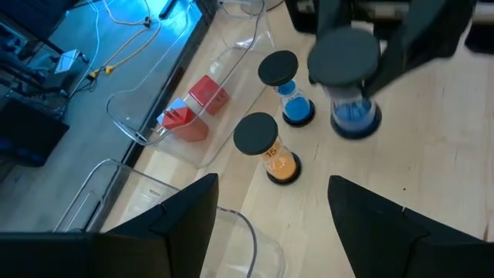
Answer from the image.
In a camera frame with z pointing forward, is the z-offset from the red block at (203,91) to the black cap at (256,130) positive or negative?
negative
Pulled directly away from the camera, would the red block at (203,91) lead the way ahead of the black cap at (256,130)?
yes
